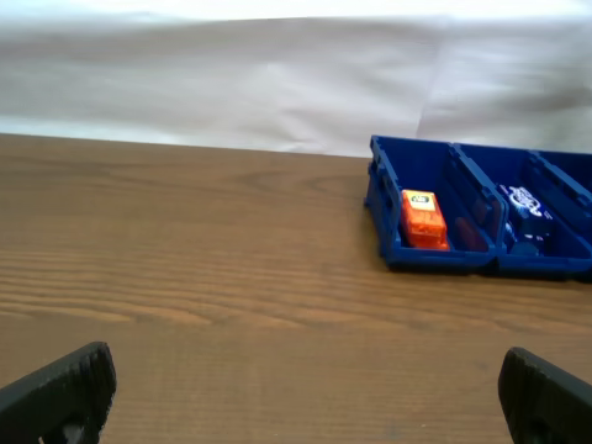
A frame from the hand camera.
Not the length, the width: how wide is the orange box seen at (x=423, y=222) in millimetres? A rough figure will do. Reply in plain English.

It measures about 42 millimetres.

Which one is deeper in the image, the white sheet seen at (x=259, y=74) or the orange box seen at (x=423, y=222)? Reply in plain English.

The white sheet sits farther back.

